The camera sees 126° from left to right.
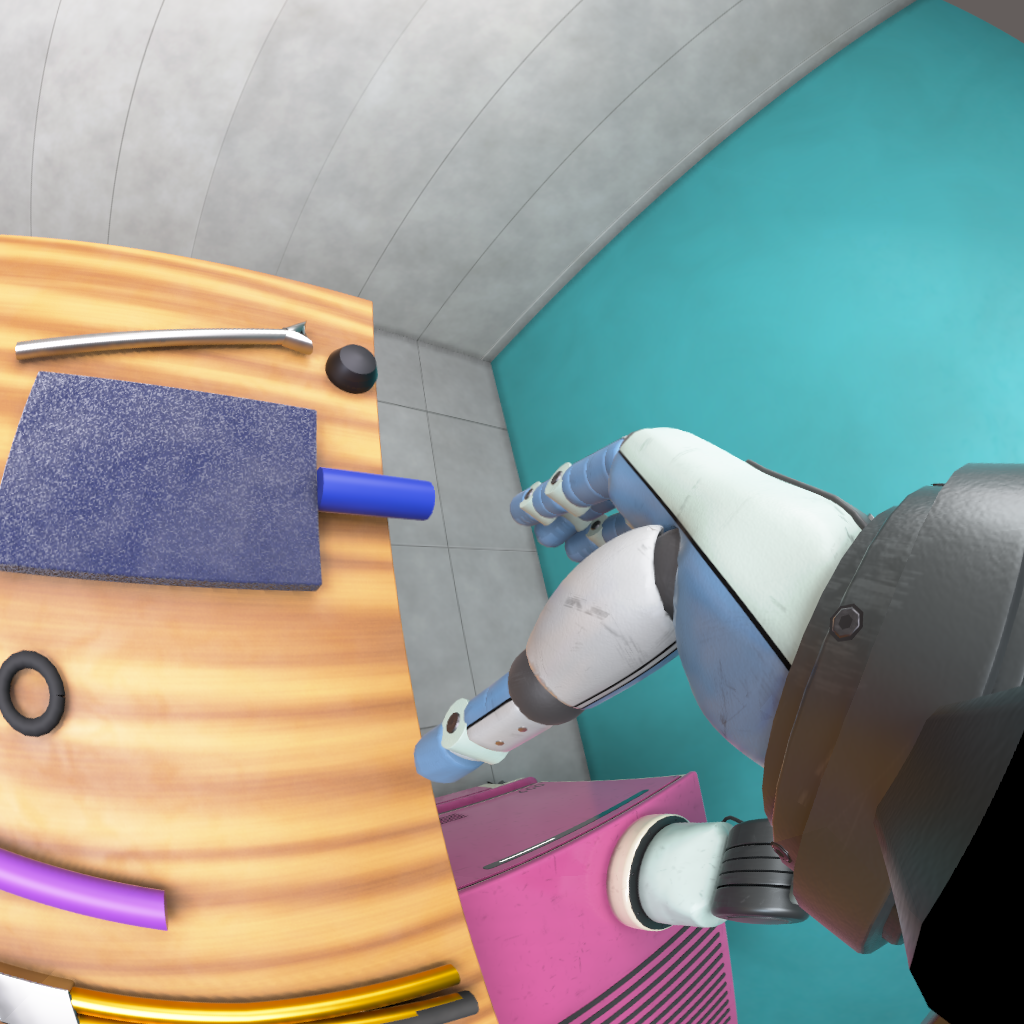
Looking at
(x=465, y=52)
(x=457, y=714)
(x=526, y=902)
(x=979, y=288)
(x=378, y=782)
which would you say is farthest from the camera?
(x=465, y=52)

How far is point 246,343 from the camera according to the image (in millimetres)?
370

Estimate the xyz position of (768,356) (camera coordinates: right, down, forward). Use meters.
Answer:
(0.628, -0.381, 0.977)

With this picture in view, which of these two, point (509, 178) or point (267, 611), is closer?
point (267, 611)

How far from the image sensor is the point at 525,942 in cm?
38.7

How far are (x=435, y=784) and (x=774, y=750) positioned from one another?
1187 millimetres

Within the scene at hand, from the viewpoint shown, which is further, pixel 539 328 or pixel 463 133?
pixel 539 328

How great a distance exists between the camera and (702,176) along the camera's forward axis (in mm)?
1106

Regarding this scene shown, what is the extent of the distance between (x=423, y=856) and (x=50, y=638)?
30.8cm

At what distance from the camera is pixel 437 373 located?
5.494ft

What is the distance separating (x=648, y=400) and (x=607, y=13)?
1.11 m

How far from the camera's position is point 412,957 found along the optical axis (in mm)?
229

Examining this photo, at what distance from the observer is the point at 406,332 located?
1636mm

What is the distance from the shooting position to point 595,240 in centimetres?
139.7

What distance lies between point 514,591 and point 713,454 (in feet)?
4.55

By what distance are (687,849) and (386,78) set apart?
1626 millimetres

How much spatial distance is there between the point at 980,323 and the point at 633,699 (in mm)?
1293

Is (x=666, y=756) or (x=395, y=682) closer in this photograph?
(x=395, y=682)

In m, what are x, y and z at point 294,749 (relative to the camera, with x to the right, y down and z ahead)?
(-0.150, 0.164, 0.268)

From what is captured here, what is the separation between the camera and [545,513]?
16.3 centimetres

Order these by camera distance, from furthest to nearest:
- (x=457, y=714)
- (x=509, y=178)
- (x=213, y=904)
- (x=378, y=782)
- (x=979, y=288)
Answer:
(x=509, y=178)
(x=979, y=288)
(x=378, y=782)
(x=213, y=904)
(x=457, y=714)

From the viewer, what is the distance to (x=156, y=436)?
27.6 cm

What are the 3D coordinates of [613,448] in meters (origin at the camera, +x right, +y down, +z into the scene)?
(0.028, -0.017, 0.124)
